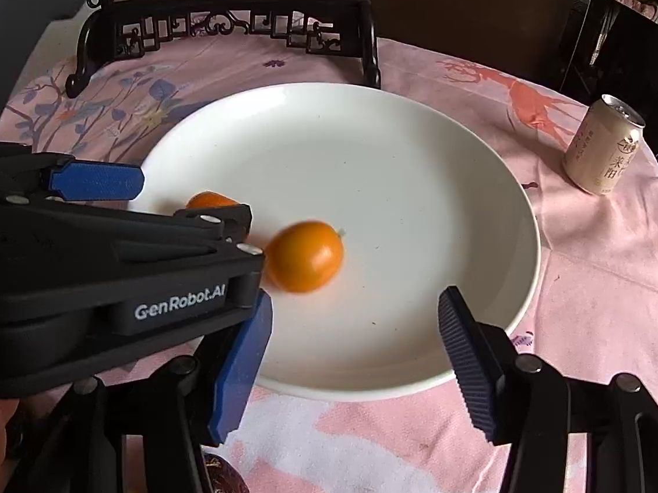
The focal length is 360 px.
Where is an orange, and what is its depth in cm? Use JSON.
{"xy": [305, 254], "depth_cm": 17.7}
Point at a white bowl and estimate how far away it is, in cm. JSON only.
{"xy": [428, 211], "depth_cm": 24.9}
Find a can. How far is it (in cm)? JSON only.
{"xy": [607, 140], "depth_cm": 26.9}
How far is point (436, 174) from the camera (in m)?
0.273
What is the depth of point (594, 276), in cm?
22.2
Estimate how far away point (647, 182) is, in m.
0.335
